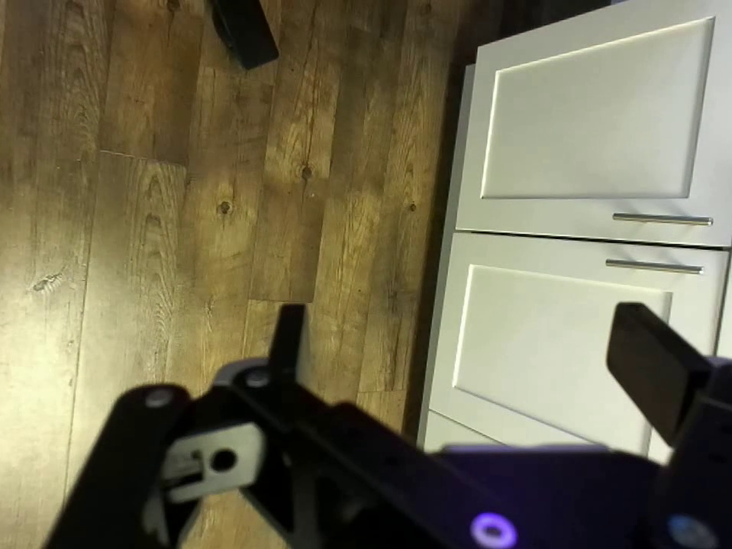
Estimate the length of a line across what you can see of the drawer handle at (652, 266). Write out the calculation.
True size ≈ 15.4 cm
Endpoints: (605, 262), (703, 271)
Apparent size = √((703 − 605)² + (271 − 262)²) = 98 px
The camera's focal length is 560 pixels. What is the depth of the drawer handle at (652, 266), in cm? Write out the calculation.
Depth = focal length × true size / apparent size = 560 × 15.4 / 98 = 88.0 cm
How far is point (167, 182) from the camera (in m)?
1.04
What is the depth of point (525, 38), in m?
1.17
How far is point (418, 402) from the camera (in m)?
1.46
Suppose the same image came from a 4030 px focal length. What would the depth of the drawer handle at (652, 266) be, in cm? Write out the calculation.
Depth = focal length × true size / apparent size = 4030 × 15.4 / 98 = 633.3 cm
